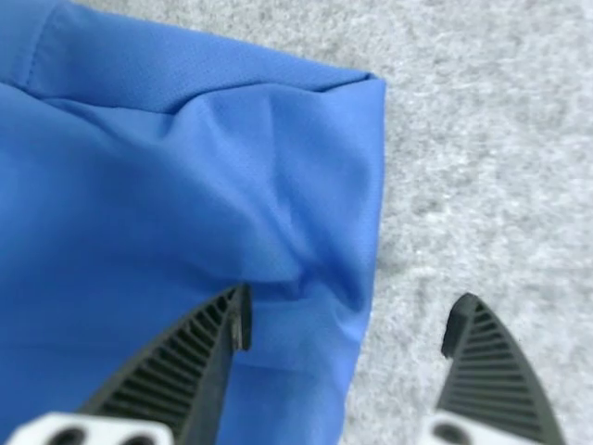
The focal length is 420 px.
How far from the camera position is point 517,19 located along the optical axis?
0.16 metres

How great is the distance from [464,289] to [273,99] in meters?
0.10

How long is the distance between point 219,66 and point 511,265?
13.1cm

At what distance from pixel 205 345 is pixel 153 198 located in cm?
6.8

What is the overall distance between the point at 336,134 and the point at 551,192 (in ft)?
0.27

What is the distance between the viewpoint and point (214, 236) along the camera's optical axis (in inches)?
5.81

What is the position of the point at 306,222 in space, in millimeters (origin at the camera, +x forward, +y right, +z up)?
(145, 6, -1)

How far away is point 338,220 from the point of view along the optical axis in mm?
143

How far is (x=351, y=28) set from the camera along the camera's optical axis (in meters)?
0.17

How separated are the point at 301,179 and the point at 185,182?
41 millimetres

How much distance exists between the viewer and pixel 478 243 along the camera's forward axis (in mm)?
154

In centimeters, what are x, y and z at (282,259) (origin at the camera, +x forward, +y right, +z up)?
(14.5, -0.3, -1.4)

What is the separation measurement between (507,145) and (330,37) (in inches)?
3.14

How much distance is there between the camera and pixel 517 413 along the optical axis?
0.257 ft

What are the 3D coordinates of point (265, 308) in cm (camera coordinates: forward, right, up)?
(14.4, -0.8, -3.1)

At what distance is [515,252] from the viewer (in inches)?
5.99

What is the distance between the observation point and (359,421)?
0.15 metres

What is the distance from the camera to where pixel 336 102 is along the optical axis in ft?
0.48
